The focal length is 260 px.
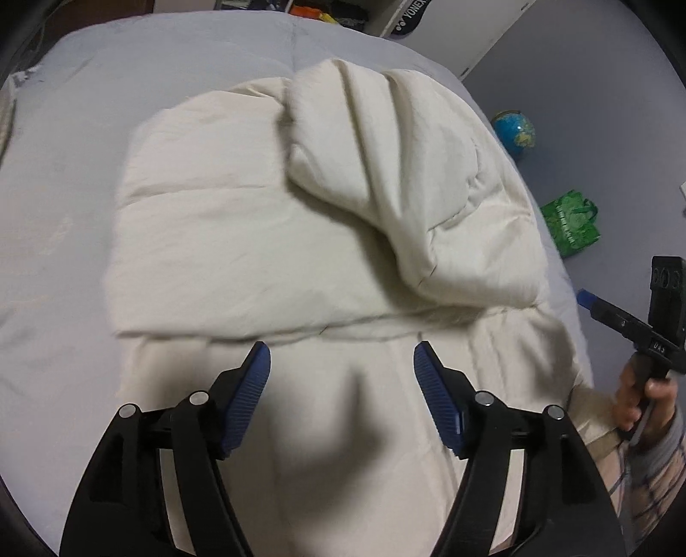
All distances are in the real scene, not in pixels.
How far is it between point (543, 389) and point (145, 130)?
0.49m

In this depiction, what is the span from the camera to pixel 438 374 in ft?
0.28

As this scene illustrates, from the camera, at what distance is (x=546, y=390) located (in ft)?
0.72

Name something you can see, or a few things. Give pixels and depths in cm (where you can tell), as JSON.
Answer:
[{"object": "globe", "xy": [513, 130], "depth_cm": 100.6}, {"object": "cream garment", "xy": [266, 223], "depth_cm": 16.4}, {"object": "grey bed", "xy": [64, 150]}]

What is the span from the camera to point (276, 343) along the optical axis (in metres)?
0.14

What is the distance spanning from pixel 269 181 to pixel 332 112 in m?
0.07

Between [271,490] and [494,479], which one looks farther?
[271,490]

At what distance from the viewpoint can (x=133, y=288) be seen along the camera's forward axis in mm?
104

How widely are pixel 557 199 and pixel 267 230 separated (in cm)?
149.2

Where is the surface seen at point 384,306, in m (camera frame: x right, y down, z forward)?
(0.030, 0.016, 0.182)

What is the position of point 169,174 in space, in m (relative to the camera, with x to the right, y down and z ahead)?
(-0.119, -0.076, 0.143)

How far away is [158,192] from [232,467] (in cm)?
15.8

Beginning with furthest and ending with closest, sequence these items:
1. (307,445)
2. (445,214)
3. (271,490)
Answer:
(445,214) > (307,445) > (271,490)

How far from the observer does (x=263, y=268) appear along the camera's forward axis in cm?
15.2

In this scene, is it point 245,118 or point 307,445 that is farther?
point 245,118

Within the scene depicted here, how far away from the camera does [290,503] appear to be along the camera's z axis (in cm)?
9.6

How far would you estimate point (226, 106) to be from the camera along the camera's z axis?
0.18 meters

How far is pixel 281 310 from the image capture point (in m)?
0.15
